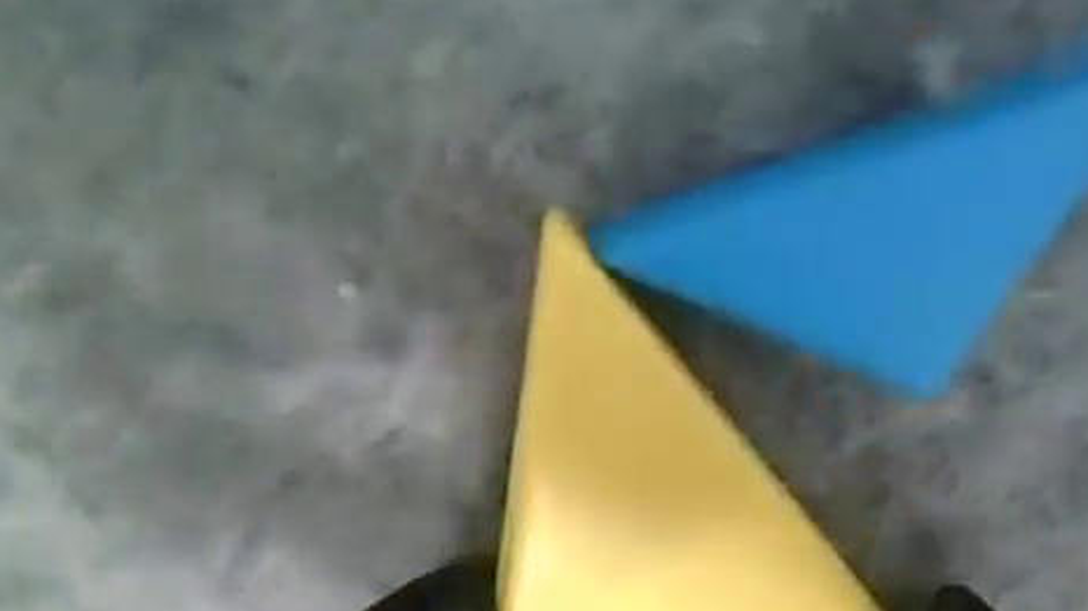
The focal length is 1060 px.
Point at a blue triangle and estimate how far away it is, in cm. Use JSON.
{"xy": [897, 218], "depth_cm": 8.8}
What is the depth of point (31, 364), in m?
0.102
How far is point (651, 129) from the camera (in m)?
0.091
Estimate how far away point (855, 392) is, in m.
0.106
